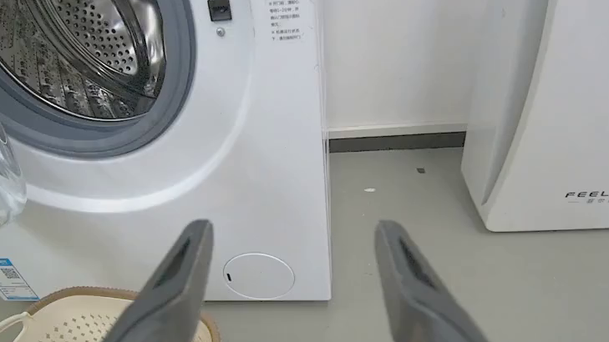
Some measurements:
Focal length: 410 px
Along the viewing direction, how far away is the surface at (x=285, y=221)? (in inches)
Roughly 22.6 inches from the viewpoint.
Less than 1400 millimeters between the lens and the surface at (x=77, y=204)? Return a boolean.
True
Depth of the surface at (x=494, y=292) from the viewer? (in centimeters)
Roughly 69.8 centimeters.
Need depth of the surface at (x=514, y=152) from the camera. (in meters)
It's roughly 0.689 meters from the lens.
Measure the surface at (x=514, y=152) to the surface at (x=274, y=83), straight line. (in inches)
I'd say 17.4 inches.
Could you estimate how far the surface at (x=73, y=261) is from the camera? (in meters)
Somewhere near 0.645 meters.
